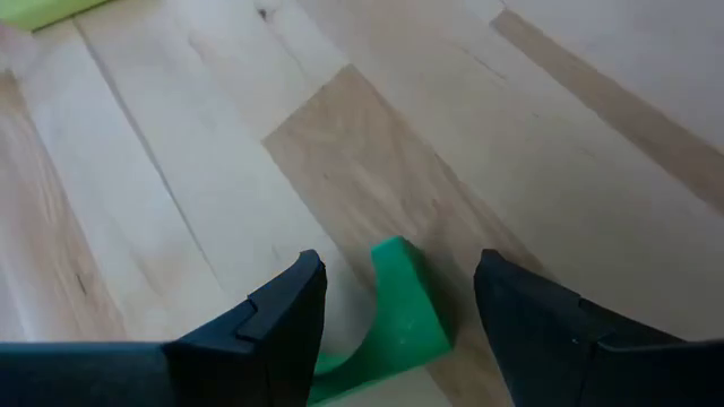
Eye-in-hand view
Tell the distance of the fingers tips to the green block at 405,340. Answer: 2.1 cm
